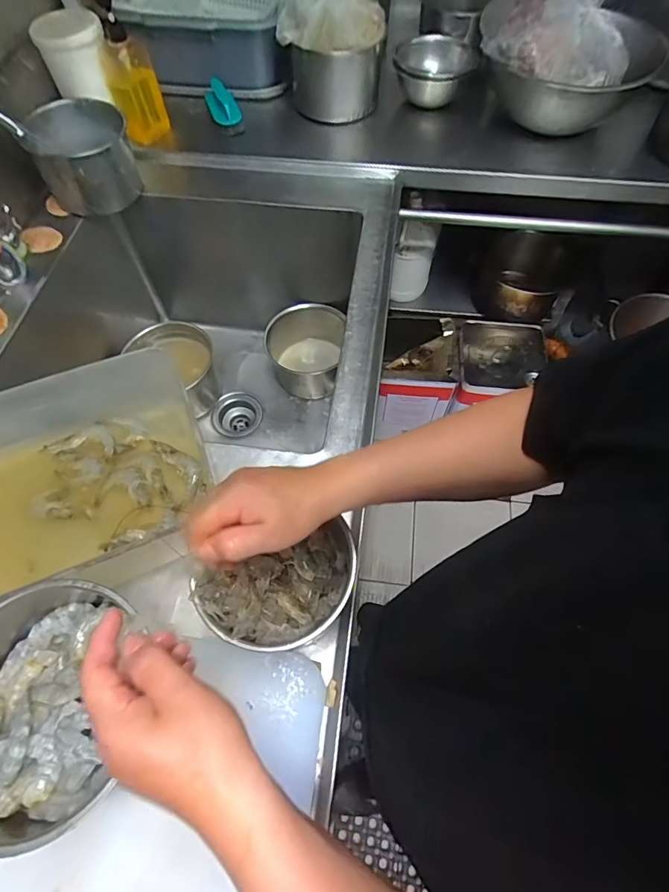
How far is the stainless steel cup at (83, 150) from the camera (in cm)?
80.9
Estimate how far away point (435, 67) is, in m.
0.878
